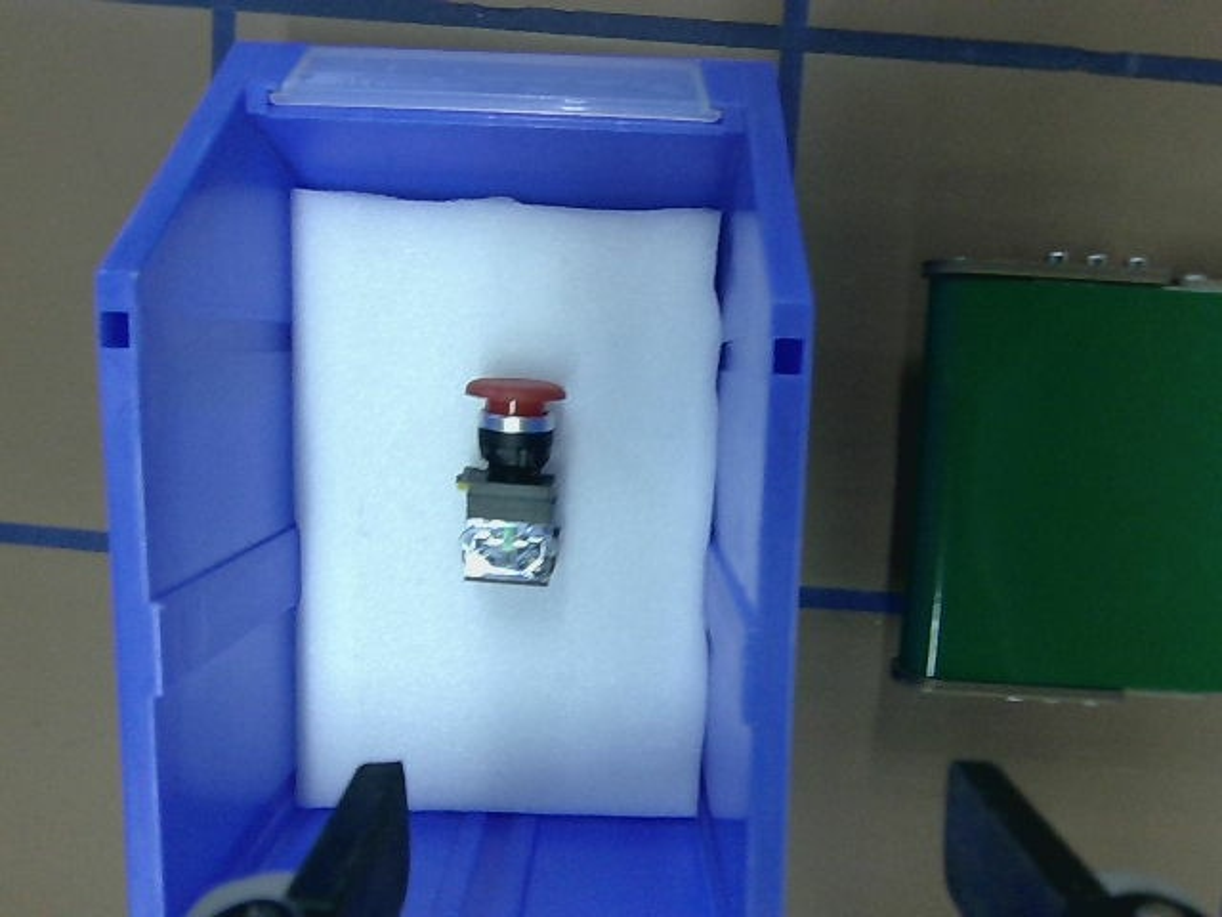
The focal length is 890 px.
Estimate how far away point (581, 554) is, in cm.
34.8
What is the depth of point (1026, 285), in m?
0.334
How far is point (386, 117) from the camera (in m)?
0.299
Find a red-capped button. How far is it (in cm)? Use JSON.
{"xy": [510, 396], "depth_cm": 32.8}
